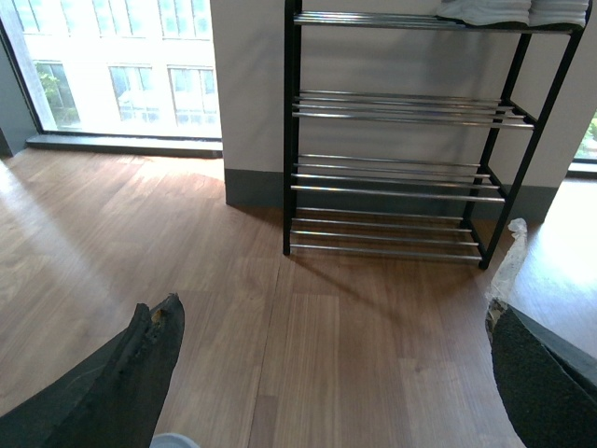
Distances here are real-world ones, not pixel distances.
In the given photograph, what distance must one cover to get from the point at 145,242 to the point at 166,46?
803 mm

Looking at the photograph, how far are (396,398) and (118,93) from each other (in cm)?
145.5

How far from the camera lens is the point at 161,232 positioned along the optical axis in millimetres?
1021

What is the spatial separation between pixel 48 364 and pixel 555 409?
0.79 m

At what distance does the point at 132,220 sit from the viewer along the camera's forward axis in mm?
1080

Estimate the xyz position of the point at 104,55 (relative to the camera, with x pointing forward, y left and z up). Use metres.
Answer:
(1.386, 0.730, 0.652)

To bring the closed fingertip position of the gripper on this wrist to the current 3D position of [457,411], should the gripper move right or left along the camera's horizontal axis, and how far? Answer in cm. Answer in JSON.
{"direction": "right", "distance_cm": 24.9}

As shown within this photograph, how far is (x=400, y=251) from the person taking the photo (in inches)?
36.73

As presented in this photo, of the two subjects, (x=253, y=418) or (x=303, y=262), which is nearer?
(x=253, y=418)

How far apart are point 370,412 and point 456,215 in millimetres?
705

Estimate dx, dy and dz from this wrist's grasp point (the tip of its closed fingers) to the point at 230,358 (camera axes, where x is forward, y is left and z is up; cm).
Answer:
(57.6, 13.2, -21.5)

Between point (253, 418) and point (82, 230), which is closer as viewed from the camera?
point (253, 418)

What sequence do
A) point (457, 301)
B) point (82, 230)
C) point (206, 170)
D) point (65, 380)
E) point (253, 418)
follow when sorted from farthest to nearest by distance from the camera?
point (206, 170)
point (82, 230)
point (457, 301)
point (253, 418)
point (65, 380)

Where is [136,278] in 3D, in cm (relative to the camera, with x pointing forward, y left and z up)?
(85.1, 37.1, -11.3)

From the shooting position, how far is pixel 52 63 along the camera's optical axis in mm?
1417

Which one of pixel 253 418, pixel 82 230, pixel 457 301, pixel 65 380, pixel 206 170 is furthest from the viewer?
pixel 206 170

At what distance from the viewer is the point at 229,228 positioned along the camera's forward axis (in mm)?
1038

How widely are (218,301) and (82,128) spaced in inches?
46.98

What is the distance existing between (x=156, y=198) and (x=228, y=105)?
420 millimetres

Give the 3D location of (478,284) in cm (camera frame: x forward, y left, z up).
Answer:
(83.6, -40.5, -12.4)

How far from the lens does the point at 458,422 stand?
58.3 centimetres

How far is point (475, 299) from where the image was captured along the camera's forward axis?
0.80 m

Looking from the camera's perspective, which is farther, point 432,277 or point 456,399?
point 432,277

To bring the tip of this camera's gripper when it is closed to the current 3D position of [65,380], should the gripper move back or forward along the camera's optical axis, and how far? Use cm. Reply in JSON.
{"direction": "back", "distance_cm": 3.4}

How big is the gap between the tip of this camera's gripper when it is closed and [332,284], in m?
0.75

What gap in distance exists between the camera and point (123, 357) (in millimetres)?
73

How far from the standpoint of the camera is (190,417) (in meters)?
0.59
